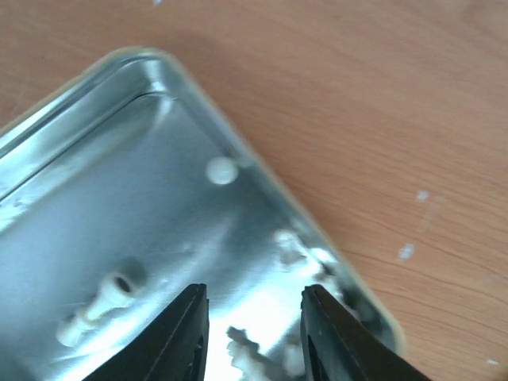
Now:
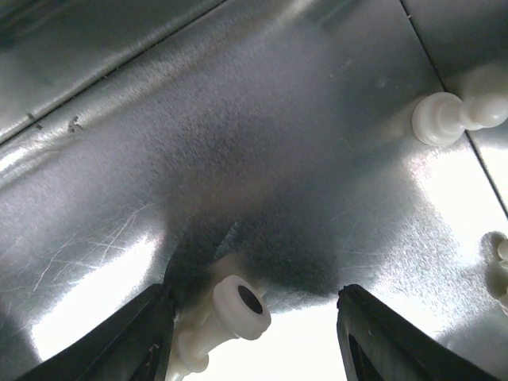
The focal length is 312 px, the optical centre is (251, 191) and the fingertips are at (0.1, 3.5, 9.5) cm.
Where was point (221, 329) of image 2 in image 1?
[103, 301]
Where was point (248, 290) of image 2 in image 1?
[121, 279]
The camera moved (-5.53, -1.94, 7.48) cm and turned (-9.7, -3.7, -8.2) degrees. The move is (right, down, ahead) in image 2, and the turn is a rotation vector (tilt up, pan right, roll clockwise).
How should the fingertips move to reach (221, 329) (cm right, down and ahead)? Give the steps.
Same point in image 1: (103, 301)
Lens distortion: small
Corrected for the turn = (103, 301) rotated by (9.7, 3.7, 8.2) degrees = (122, 223)
Parallax in y = 223 - 329 = -106 px
Pixels from centre = 223 - 191 = 32 px
Depth = (focal length × move down - pixels from centre × move ahead) / parallax = (312 × (-1.94) - 32 × 7.48) / (-106) = (-605.28 - 239.36) / (-106) = -844.64 / (-106) = 8.0 cm
Right of the camera = (x - centre x) × depth / focal length = (221 - 251) × 8.0 / 312 = -0.8 cm
Down from the camera = (y - centre y) × depth / focal length = (329 - 191) × 8.0 / 312 = 3.5 cm
From the fingertips = (right, down, depth) - fingertips = (-0.8, 3.5, 8.0) - (0.1, 3.5, 9.5) = (-0.9, 0.0, -1.5) cm
Between the fingers? yes
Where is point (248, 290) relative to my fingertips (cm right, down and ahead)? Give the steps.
Same point in image 1: (121, 279)
Lens distortion: small
Corrected for the turn = (121, 279) rotated by (9.7, 3.7, 8.2) degrees = (140, 206)
Parallax in x = 140 - 248 = -108 px
Pixels from centre = 140 - 251 = -111 px
Depth = (focal length × move right - pixels from centre × move ahead) / parallax = (312 × (-5.53) - (-111) × 7.48) / (-108) = (-1725.36 - (-830.28)) / (-108) = -895.08 / (-108) = 8.3 cm
Right of the camera = (x - centre x) × depth / focal length = (248 - 251) × 8.3 / 312 = -0.1 cm
Down from the camera = (y - centre y) × depth / focal length = (290 - 191) × 8.3 / 312 = 2.6 cm
From the fingertips = (right, down, depth) - fingertips = (-0.1, 2.6, 8.3) - (0.1, 3.5, 9.5) = (-0.2, -0.9, -1.2) cm
Between the fingers? maybe
